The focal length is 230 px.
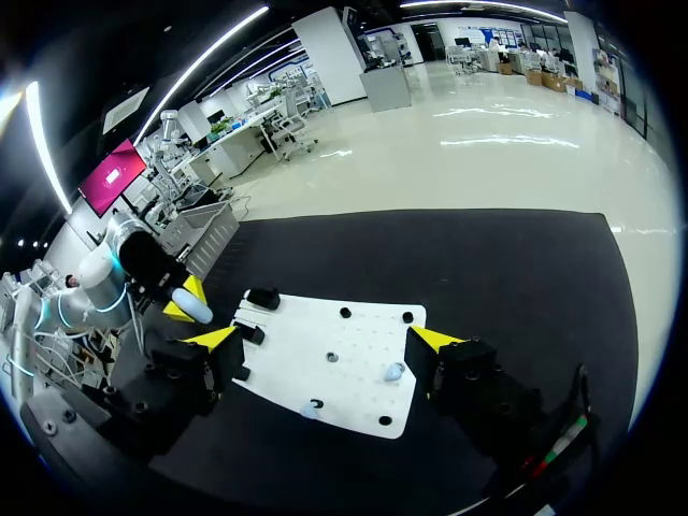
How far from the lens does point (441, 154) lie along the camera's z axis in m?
1.745

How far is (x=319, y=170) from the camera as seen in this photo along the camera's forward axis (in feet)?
7.865

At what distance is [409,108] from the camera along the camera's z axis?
2.911m

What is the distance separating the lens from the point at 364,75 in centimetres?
291.0

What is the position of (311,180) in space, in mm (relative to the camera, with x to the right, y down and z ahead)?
(-211, -750, 2312)

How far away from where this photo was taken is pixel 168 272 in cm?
27.5

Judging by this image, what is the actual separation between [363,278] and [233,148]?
12.173 ft

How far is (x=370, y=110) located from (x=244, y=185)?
2.534 metres

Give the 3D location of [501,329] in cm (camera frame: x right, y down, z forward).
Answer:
(19.3, 8.9, 19.3)

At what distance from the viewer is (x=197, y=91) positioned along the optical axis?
3.644m

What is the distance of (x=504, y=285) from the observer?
0.732 feet

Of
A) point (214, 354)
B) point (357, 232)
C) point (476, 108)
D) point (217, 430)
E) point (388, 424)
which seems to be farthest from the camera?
point (476, 108)

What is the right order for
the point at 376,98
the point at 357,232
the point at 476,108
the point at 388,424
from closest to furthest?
1. the point at 388,424
2. the point at 357,232
3. the point at 476,108
4. the point at 376,98

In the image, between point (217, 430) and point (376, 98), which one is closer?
point (217, 430)

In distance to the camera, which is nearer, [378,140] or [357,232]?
[357,232]

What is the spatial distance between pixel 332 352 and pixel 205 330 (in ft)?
0.862

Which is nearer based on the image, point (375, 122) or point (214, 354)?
point (214, 354)

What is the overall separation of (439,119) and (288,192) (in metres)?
2.072

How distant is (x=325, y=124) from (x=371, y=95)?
101.9 centimetres

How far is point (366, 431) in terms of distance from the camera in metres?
0.179

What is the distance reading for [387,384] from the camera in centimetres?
20.8

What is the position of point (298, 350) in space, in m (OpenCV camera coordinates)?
(-0.043, 0.130, 0.274)

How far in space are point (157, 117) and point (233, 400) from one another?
5746 mm
